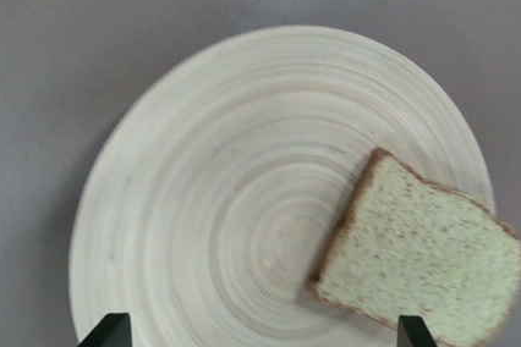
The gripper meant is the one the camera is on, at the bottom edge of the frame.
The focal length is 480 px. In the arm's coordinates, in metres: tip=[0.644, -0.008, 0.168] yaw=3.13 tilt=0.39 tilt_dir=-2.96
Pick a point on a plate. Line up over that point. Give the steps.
Plate: pixel (218, 191)
Where the gripper would land: (189, 261)
Offset right in the picture ≈ 0.019 m
Offset up in the picture ≈ 0.045 m
Picture right, in the arm's axes = (cos(yaw), sin(yaw)) = (cos(3.13), sin(3.13)) = (-1.000, 0.012)
Picture up, in the arm's axes = (-sin(yaw), cos(yaw)) = (-0.012, -1.000)
Move = offset right * picture right + offset up * picture up = 0.019 * (-1.000, 0.012) + 0.045 * (-0.012, -1.000) = (-0.020, -0.045) m
New position = tip + move = (0.644, -0.008) + (-0.020, -0.045) = (0.624, -0.053) m
Distance to move = sqrt((-0.020)^2 + (-0.045)^2) = 0.049 m
Lined up to begin with (within 0.02 m)? 0.049 >= 0.02, so no
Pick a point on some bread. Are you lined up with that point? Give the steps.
Bread: pixel (416, 247)
Where the gripper would land: (189, 261)
Offset right in the picture ≈ 0.156 m
Offset up in the picture ≈ 0.001 m
Picture right, in the arm's axes = (cos(yaw), sin(yaw)) = (cos(3.13), sin(3.13)) = (-1.000, 0.012)
Picture up, in the arm's axes = (-sin(yaw), cos(yaw)) = (-0.012, -1.000)
Move = offset right * picture right + offset up * picture up = 0.156 * (-1.000, 0.012) + 0.001 * (-0.012, -1.000) = (-0.156, 0.001) m
New position = tip + move = (0.644, -0.008) + (-0.156, 0.001) = (0.488, -0.007) m
Distance to move = sqrt((-0.156)^2 + 0.001^2) = 0.156 m
Lined up (within 0.02 m)? 0.156 >= 0.02, so no
